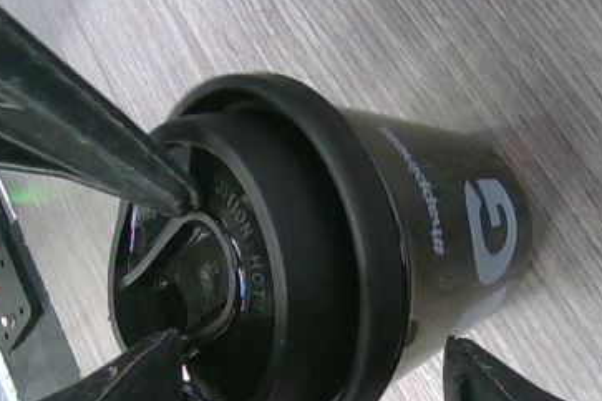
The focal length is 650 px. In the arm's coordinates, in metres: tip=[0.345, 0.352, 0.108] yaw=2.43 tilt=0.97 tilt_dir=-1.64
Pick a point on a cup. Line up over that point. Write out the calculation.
Cup: at (337, 274)
Going straight down, the gripper lands at: (310, 351)
Offset right in the picture ≈ 0.018 m
Offset up in the picture ≈ 0.021 m
Picture right, in the arm's axes = (cos(yaw), sin(yaw)) = (cos(2.43), sin(2.43)) = (-0.757, 0.653)
Picture up, in the arm's axes = (-sin(yaw), cos(yaw)) = (-0.653, -0.757)
Move = offset right × picture right + offset up × picture up = 0.018 × (-0.757, 0.653) + 0.021 × (-0.653, -0.757) = (-0.027, -0.004) m
Goal = tip + move = (0.345, 0.352) + (-0.027, -0.004) = (0.318, 0.348) m
Length of the move = √((-0.027)² + (-0.004)²) = 0.027 m
Lined up before moving (within 0.02 m)? 0.027 ≥ 0.02, so no
